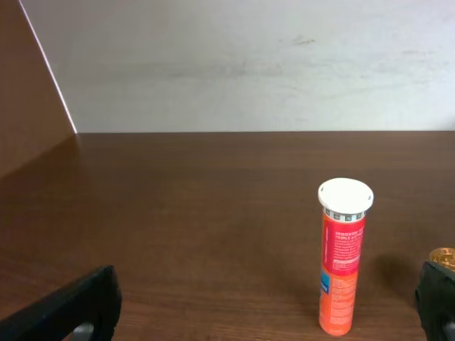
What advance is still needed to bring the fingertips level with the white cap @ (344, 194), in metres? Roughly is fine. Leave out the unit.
0.09

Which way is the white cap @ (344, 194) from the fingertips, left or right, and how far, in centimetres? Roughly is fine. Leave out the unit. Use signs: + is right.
5

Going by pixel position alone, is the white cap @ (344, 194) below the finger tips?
no

